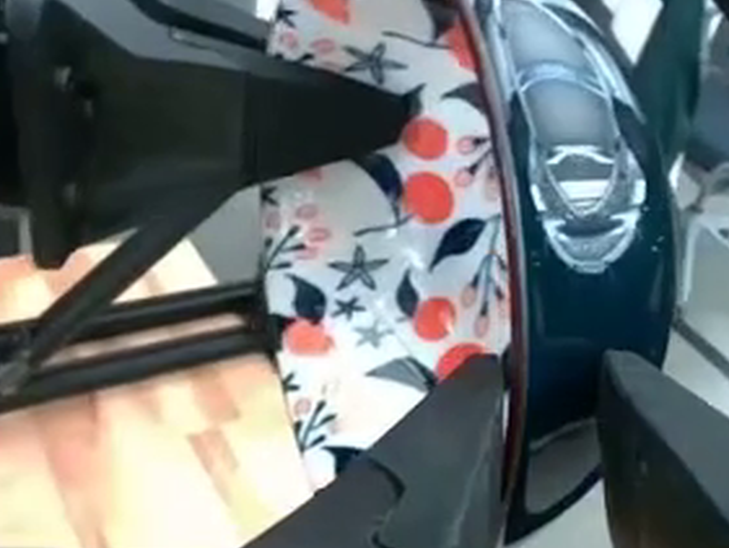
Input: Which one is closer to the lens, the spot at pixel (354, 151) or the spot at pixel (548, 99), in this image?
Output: the spot at pixel (548, 99)
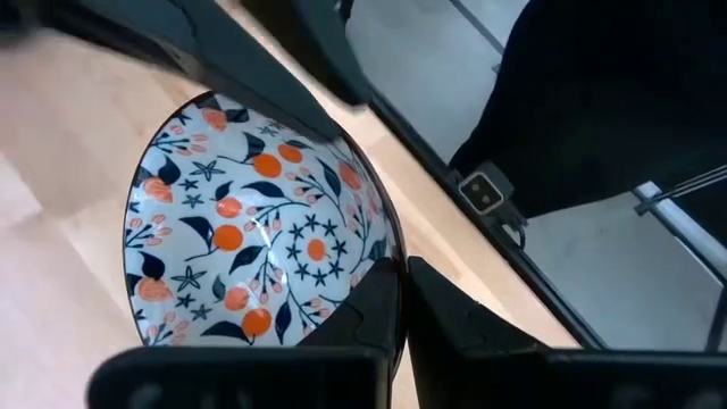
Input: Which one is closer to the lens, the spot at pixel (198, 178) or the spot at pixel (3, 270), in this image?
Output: the spot at pixel (198, 178)
